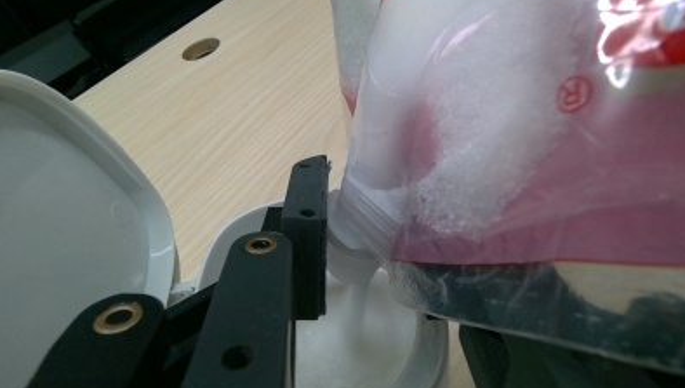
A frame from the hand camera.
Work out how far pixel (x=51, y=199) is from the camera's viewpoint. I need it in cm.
Maybe 9.7 cm.
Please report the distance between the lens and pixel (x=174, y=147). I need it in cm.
Looks like 34.3 cm.
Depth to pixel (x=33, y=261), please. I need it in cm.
I'd say 9.0 cm.
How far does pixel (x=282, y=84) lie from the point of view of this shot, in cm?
It's 37.0 cm away.
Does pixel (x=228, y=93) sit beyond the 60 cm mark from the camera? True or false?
false
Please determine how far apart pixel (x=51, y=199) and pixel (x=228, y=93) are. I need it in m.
Best guess: 0.305 m.
